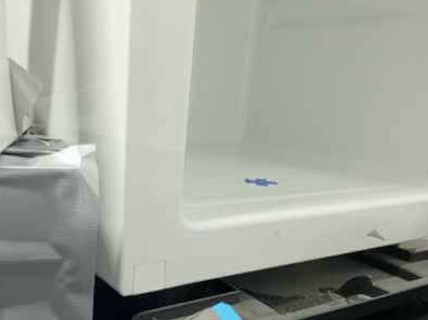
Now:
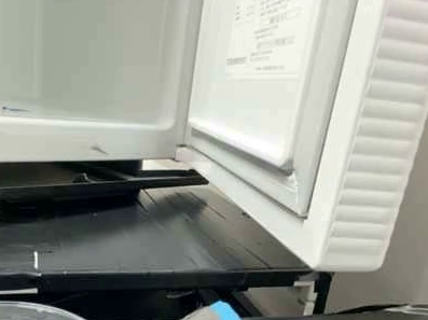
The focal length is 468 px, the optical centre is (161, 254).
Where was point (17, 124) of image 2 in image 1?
[293, 219]
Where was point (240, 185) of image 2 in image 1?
out of view
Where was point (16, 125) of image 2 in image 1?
[292, 220]
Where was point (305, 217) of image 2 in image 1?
out of view
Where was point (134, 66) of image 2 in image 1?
[395, 110]
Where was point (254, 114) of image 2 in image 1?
out of view
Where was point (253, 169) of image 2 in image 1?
out of view
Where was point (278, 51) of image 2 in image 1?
out of view
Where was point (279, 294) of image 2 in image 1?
out of view
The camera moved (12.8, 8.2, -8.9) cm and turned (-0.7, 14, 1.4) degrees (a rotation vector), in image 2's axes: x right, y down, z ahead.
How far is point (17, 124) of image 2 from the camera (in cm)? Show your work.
In image 1: (293, 219)
Lens distortion: small
Without the rotation = (293, 219) rotated by (0.7, -14, -1.4) degrees = (174, 213)
Disparity in x = 174 − 17 = 157 px
Pixels from centre = 174 − 161 = 13 px
Depth = (focal length × move right − pixels from centre × move ahead) ÷ disparity = (468 × 12.8 − 13 × (-8.9)) ÷ 157 = (5990.4 − (-115.7)) ÷ 157 = 6106.1 ÷ 157 = 38.9 cm
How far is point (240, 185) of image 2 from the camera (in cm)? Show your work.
In image 1: out of view, so can't triangulate
Depth by eye ≈ 33.5 cm
